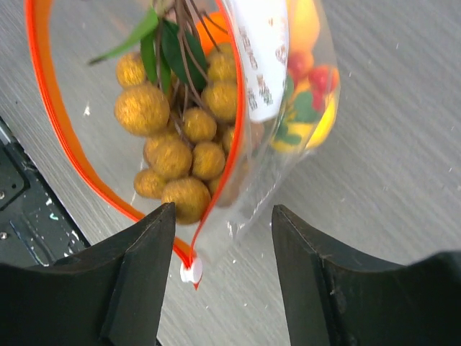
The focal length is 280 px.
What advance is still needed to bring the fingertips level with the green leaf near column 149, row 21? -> Roughly 8.1cm ahead of the tips.
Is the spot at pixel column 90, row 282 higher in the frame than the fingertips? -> No.
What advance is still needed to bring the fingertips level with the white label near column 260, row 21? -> Roughly 9.5cm ahead of the tips.
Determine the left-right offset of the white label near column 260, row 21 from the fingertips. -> 2.2cm to the right, approximately.
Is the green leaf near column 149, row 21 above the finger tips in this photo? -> Yes.
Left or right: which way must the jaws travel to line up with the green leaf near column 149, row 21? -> Left, as far as I can tell.
